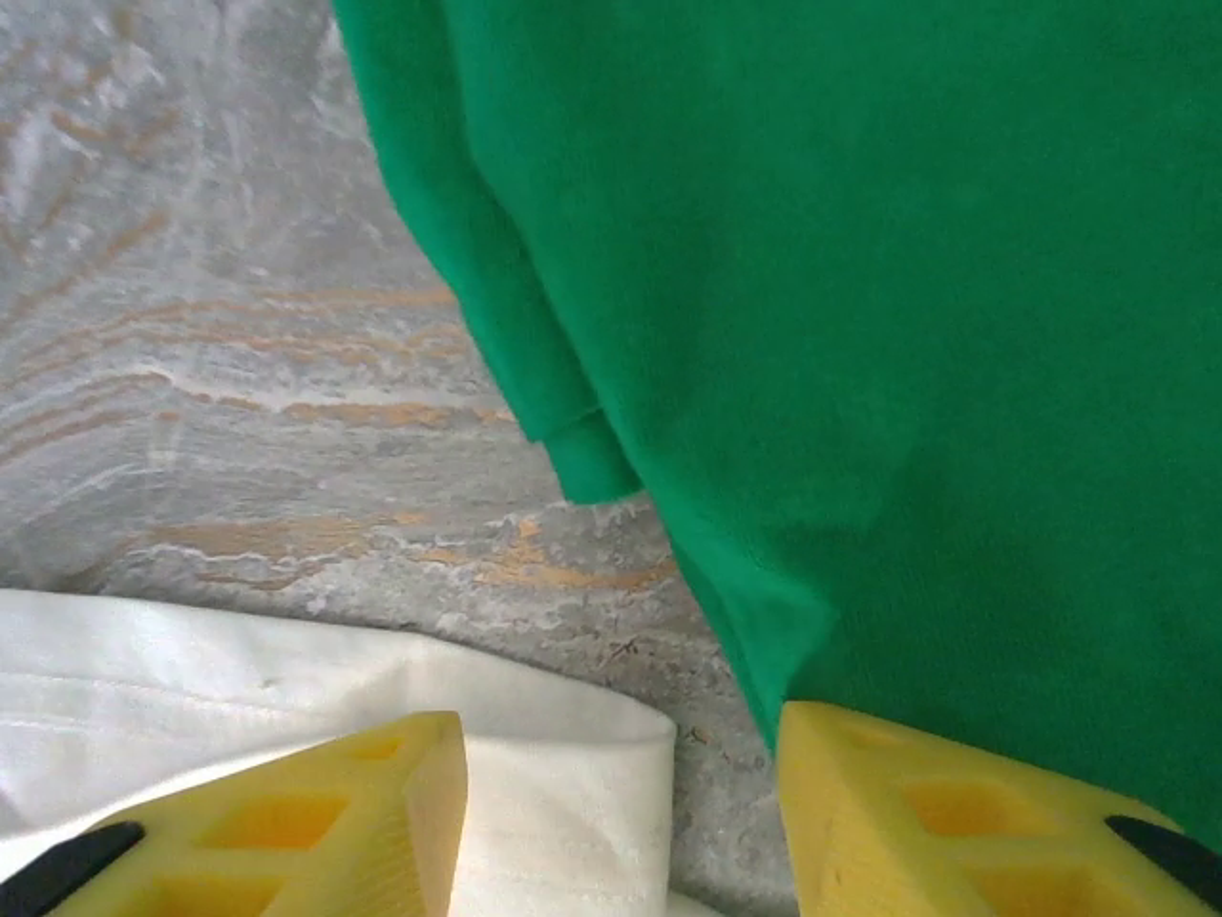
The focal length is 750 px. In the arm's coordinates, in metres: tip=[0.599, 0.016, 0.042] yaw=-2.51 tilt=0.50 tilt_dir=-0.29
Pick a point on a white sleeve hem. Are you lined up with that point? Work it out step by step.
White sleeve hem: at (564, 791)
Going straight down, the gripper lands at: (660, 690)
Offset right in the picture ≈ -0.015 m
Offset up in the picture ≈ -0.017 m
Picture right, in the arm's axes = (cos(yaw), sin(yaw)) = (cos(-2.51), sin(-2.51)) = (-0.807, -0.590)
Picture up, in the arm's axes = (-sin(yaw), cos(yaw)) = (0.590, -0.807)
Move = offset right × picture right + offset up × picture up = -0.015 × (-0.807, -0.590) + (-0.017) × (0.590, -0.807) = (0.002, 0.023) m
New position = tip + move = (0.599, 0.016) + (0.002, 0.023) = (0.601, 0.039) m
Distance to move = √(0.002² + 0.023²) = 0.023 m
Lined up (within 0.02 m)? 0.023 ≥ 0.02, so no
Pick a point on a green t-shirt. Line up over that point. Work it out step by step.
Green t-shirt: at (860, 287)
Going straight down, the gripper lands at: (660, 690)
Offset right in the picture ≈ 0.028 m
Offset up in the picture ≈ 0.052 m
Picture right, in the arm's axes = (cos(yaw), sin(yaw)) = (cos(-2.51), sin(-2.51)) = (-0.807, -0.590)
Picture up, in the arm's axes = (-sin(yaw), cos(yaw)) = (0.590, -0.807)
Move = offset right × picture right + offset up × picture up = 0.028 × (-0.807, -0.590) + 0.052 × (0.590, -0.807) = (0.008, -0.058) m
New position = tip + move = (0.599, 0.016) + (0.008, -0.058) = (0.607, -0.042) m
Distance to move = √(0.008² + (-0.058)²) = 0.059 m
Lined up to begin with (within 0.02 m)? 0.059 ≥ 0.02, so no
